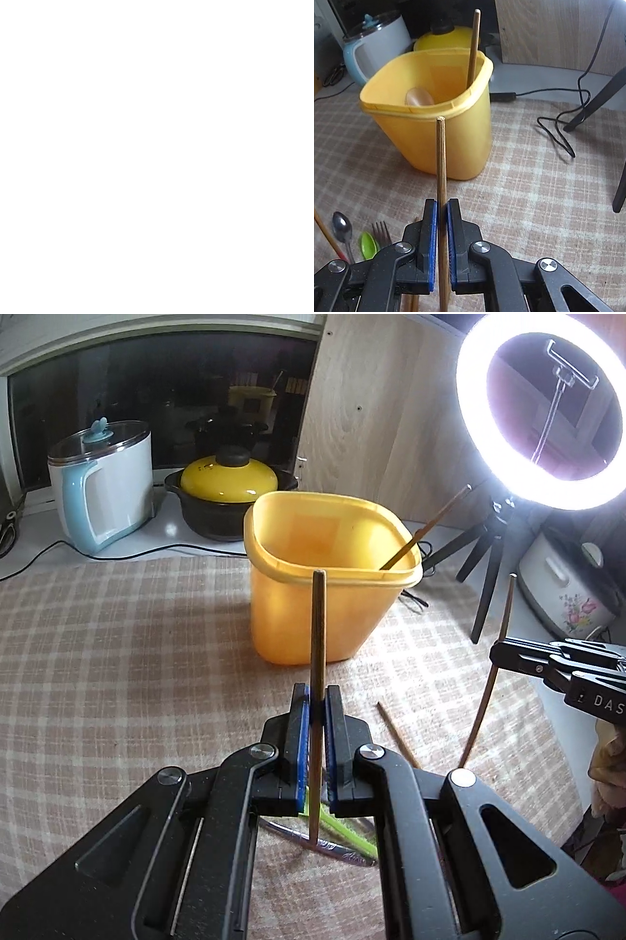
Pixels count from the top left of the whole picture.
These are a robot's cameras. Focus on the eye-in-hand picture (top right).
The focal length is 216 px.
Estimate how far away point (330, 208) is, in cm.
32.2
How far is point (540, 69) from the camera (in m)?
0.411
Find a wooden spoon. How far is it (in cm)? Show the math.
Location: (418, 97)
Endpoints: (405, 97), (432, 97)
Apparent span = 432 - 405 = 27 px
Actual span: about 3.9 cm
Distance = focal length * actual span / apparent span = 216 * 3.9 / 27 = 31.2 cm
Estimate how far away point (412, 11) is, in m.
0.549
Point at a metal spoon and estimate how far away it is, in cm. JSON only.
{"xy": [341, 228], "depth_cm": 28.0}
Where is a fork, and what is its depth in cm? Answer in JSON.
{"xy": [382, 230], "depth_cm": 27.1}
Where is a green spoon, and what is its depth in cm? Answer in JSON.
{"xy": [369, 244], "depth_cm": 26.0}
